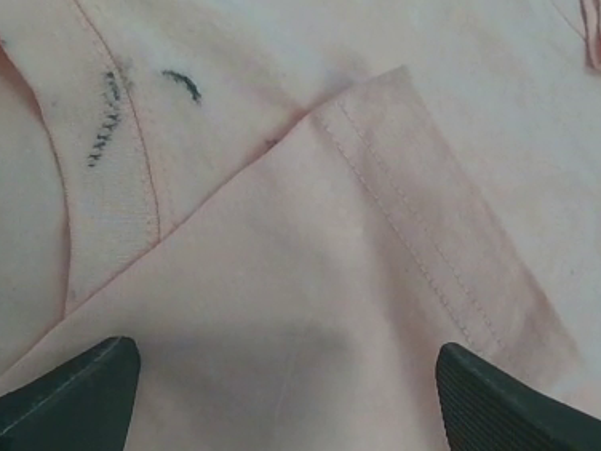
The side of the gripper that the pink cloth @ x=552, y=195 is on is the right.
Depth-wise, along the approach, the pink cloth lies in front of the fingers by 7.8 cm.
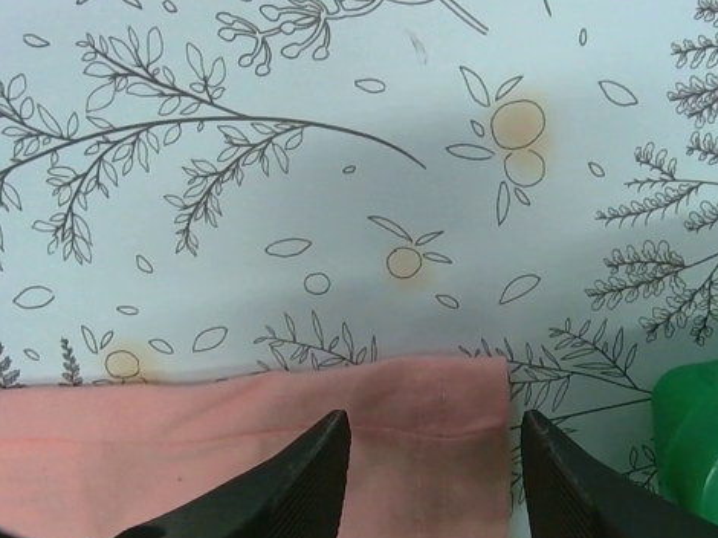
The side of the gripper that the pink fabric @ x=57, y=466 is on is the left.
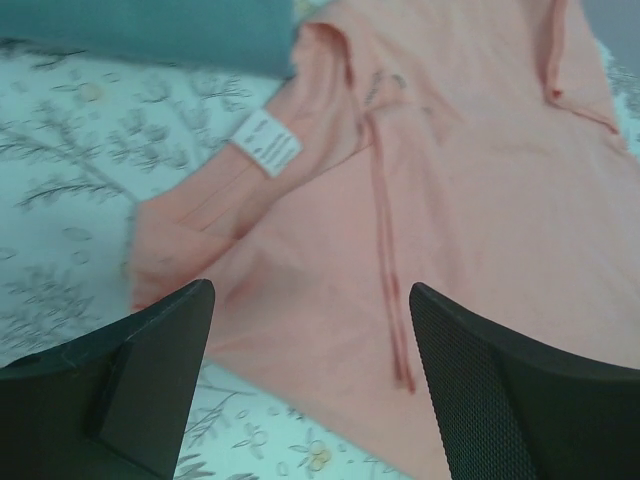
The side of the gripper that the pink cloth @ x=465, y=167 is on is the right.
